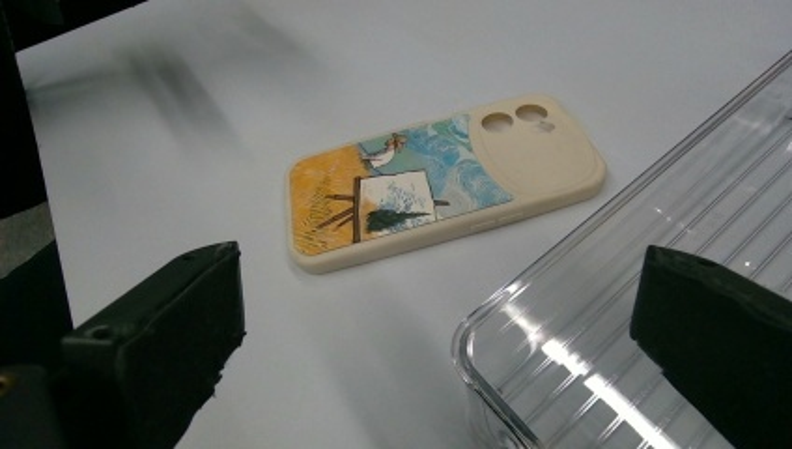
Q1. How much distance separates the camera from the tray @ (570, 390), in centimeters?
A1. Approximately 15.5 centimeters.

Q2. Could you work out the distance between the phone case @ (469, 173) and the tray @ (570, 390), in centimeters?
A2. Best guess: 11.3 centimeters.

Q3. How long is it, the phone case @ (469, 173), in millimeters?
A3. About 166 millimeters, I think.

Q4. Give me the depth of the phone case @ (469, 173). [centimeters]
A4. Roughly 21.6 centimeters from the viewpoint.

